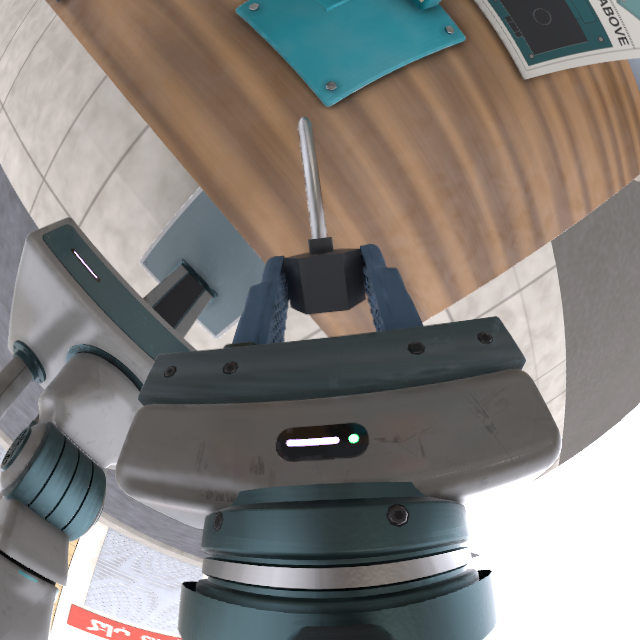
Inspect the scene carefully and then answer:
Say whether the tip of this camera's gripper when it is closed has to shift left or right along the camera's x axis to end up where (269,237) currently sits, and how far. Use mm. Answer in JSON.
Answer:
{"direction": "left", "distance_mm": 54}

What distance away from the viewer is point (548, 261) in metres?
1.09

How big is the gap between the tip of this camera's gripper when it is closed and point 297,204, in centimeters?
13.0

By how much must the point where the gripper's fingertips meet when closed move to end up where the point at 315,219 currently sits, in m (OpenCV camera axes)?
(-0.005, -0.020, -0.022)

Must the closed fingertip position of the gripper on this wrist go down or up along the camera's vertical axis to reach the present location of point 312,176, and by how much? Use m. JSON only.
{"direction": "up", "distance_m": 0.042}

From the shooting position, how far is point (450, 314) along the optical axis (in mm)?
1259

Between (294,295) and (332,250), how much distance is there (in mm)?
31

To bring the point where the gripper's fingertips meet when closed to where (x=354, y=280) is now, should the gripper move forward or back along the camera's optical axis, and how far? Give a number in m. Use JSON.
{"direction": "back", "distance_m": 0.019}

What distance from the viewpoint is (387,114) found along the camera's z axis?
0.692ft

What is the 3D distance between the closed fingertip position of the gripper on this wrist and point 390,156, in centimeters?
15.6

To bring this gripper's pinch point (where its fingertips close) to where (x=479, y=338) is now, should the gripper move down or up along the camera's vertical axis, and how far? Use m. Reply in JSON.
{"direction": "down", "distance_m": 0.037}

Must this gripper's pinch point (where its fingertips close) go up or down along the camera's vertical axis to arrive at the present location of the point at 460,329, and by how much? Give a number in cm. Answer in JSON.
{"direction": "down", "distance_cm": 3.4}

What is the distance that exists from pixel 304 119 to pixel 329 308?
0.334 feet

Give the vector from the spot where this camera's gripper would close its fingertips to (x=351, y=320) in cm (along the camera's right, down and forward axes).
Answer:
(3.4, 3.2, 16.5)

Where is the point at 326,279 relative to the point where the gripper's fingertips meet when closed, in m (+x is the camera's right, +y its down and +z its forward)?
(0.001, 0.012, -0.027)

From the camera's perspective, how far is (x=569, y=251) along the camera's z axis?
1.05 meters

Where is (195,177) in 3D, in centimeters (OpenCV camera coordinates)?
(-12.5, -14.3, 24.2)

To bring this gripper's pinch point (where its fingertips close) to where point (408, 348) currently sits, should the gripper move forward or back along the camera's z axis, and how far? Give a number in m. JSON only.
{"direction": "back", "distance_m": 0.089}

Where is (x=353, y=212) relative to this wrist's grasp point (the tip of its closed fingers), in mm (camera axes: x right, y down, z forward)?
(30, -73, 102)

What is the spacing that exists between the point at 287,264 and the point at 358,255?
1.47 inches
